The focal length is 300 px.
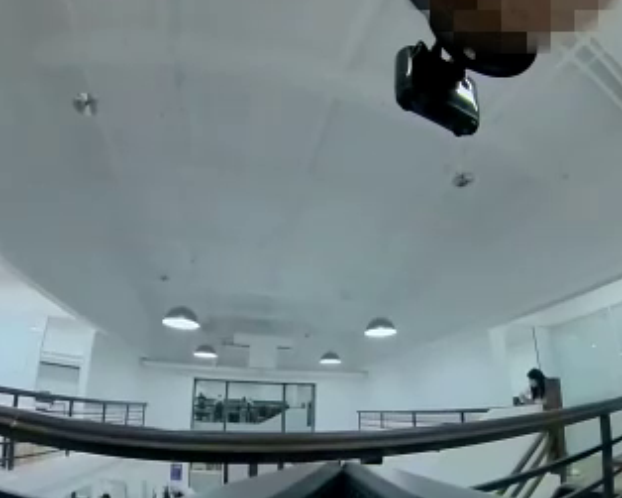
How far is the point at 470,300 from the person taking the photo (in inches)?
174.85

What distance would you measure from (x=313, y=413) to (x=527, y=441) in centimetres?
639.8

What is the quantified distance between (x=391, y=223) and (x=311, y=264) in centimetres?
174.3

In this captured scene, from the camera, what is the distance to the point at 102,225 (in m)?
4.316

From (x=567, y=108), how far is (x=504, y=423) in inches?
124.93

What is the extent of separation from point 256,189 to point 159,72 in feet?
5.949

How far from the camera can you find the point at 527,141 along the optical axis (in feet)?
9.337

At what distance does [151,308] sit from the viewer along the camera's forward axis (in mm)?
6946

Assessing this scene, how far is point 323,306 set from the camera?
6953mm

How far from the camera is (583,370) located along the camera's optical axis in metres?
3.668

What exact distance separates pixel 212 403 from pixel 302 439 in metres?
8.111

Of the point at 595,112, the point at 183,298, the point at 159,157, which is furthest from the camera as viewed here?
the point at 183,298

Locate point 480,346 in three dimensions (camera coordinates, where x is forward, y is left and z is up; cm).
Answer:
(475.4, -311.1, -169.3)

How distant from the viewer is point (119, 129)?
3121mm

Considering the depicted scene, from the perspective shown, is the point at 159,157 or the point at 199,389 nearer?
the point at 159,157

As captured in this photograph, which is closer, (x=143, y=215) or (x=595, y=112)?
(x=595, y=112)

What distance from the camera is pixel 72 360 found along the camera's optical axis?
544.0 centimetres

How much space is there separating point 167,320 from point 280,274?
233.4 cm

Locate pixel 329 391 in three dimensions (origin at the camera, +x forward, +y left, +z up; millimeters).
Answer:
(7899, -490, -4069)

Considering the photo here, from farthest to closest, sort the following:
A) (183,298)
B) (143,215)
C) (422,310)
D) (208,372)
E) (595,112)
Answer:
(208,372) → (183,298) → (422,310) → (143,215) → (595,112)

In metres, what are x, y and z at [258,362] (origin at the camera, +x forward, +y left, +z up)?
(6.916, 1.327, -2.704)

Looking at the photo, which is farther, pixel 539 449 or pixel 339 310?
pixel 339 310

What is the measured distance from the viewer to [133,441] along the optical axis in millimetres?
593
